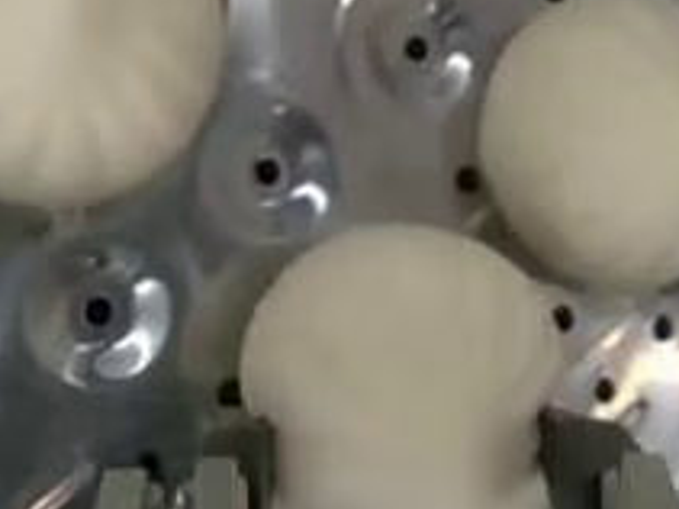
The z-distance from the camera to the point at x=78, y=143 is 20.8 cm.
The 3D distance between the point at x=539, y=249 and the point at x=635, y=8 comes to 6.3 cm.
Measured from the camera, the point at x=127, y=336 is 24.4 cm away.
